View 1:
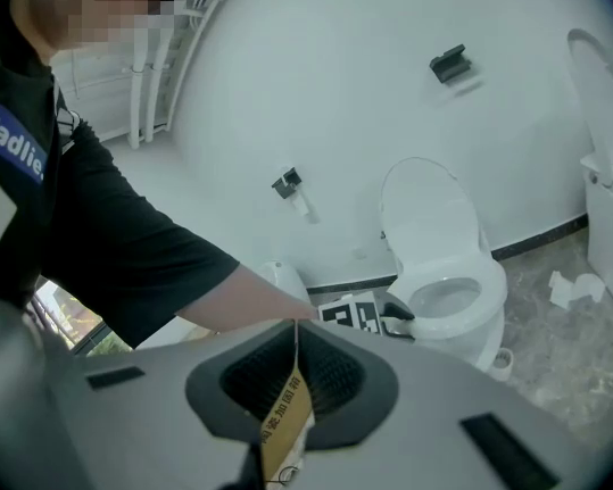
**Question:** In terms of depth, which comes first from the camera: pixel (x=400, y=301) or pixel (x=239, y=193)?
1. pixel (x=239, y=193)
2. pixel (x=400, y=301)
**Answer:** 2. pixel (x=400, y=301)

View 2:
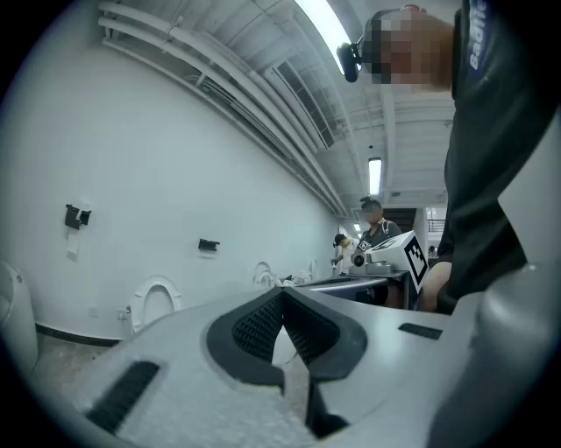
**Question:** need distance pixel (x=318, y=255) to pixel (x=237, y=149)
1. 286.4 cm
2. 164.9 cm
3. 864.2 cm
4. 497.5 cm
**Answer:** 1. 286.4 cm

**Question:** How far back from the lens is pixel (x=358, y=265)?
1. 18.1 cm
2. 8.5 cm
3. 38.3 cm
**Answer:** 1. 18.1 cm

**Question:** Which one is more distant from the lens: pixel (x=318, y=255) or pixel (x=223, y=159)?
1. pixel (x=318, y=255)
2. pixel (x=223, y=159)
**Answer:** 1. pixel (x=318, y=255)

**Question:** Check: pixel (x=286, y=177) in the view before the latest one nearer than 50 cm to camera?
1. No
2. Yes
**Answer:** 1. No

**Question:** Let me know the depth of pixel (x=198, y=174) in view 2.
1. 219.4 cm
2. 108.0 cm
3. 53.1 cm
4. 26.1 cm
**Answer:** 2. 108.0 cm

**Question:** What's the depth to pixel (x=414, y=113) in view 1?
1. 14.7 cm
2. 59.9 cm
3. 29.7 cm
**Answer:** 2. 59.9 cm

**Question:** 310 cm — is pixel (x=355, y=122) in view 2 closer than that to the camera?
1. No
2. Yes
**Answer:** 2. Yes

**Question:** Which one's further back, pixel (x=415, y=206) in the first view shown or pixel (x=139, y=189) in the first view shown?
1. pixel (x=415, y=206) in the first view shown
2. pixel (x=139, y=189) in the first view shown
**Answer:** 2. pixel (x=139, y=189) in the first view shown

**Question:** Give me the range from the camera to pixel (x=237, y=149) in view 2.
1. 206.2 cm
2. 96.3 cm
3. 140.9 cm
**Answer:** 3. 140.9 cm

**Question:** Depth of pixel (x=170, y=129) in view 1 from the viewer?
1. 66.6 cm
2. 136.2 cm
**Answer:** 2. 136.2 cm

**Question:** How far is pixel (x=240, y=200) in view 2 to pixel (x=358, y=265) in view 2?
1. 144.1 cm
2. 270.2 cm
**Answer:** 1. 144.1 cm

